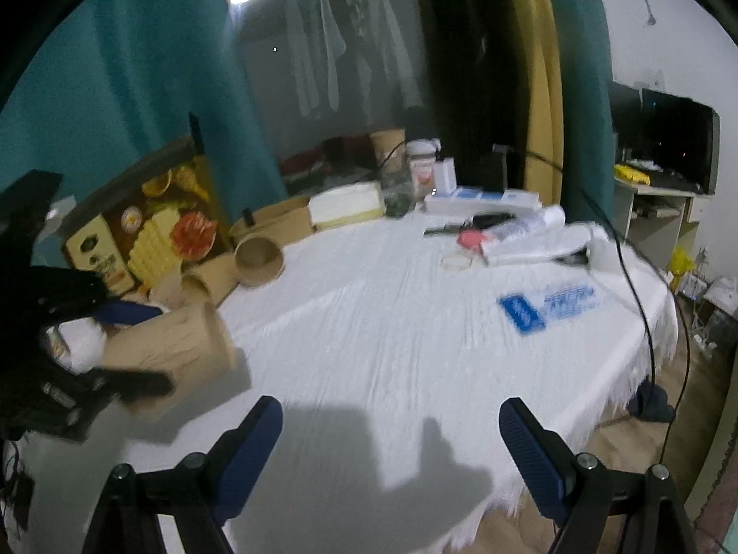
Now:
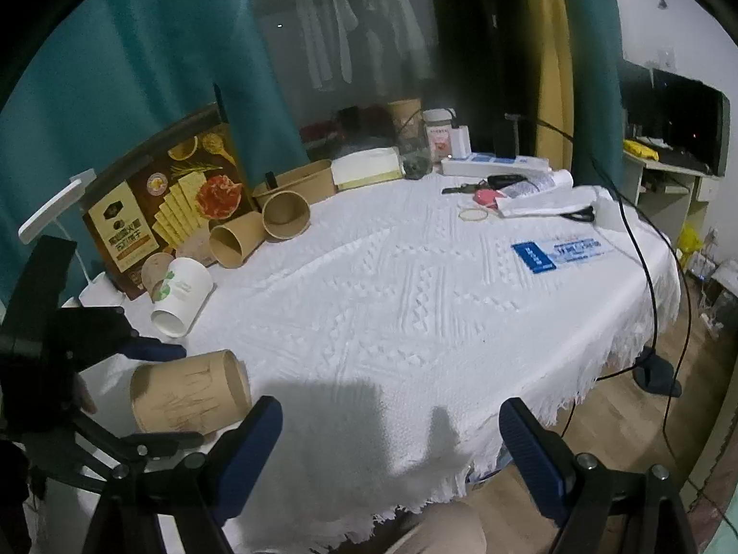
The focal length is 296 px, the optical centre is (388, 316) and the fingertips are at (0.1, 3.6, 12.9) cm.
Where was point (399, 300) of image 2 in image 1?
[371, 369]
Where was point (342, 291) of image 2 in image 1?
[311, 355]
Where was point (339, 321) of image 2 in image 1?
[305, 394]
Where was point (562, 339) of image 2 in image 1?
[549, 418]
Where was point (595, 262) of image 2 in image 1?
[589, 317]
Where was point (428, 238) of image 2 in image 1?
[407, 291]
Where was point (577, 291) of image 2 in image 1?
[568, 356]
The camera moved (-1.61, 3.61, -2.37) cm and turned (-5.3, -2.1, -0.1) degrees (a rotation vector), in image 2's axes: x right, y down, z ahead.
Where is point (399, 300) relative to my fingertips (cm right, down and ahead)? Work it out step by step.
Same point in image 1: (371, 369)
Lens distortion: small
Corrected for the turn = (371, 369) rotated by (5.3, 2.1, 0.1) degrees = (382, 341)
Shift in y = 341 − 300 = 41 px
Pixels from centre = 341 − 316 = 25 px
Depth = (focal length × move down − pixels from centre × move ahead) / shift = (296 × 3.61 − 25 × (-2.37)) / 41 = (1068.56 − (-59.25)) / 41 = 1127.81 / 41 = 27.5 cm
Right of the camera = (x − centre x) × depth / focal length = (399 − 388) × 27.5 / 296 = 1.0 cm
Down from the camera = (y − centre y) × depth / focal length = (300 − 316) × 27.5 / 296 = -1.5 cm
From the fingertips = (right, down, depth) − fingertips = (1.0, -1.5, 27.5) − (0.1, 3.6, 12.9) = (0.9, -5.1, 14.6) cm
If I closed now, would that point be between the fingertips? no
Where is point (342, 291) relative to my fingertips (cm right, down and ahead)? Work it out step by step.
Same point in image 1: (311, 355)
Lens distortion: small
Corrected for the turn = (311, 355) rotated by (5.3, 2.1, 0.1) degrees = (323, 327)
Shift in y = 327 − 291 = 36 px
Pixels from centre = 327 − 316 = 11 px
Depth = (focal length × move down − pixels from centre × move ahead) / shift = (296 × 3.61 − 11 × (-2.37)) / 36 = (1068.56 − (-26.07)) / 36 = 1094.63 / 36 = 30.4 cm
Right of the camera = (x − centre x) × depth / focal length = (342 − 388) × 30.4 / 296 = -4.7 cm
Down from the camera = (y − centre y) × depth / focal length = (291 − 316) × 30.4 / 296 = -2.6 cm
From the fingertips = (right, down, depth) − fingertips = (-4.7, -2.6, 30.4) − (0.1, 3.6, 12.9) = (-4.8, -6.2, 17.5) cm
If I closed now, would that point be between the fingertips? no
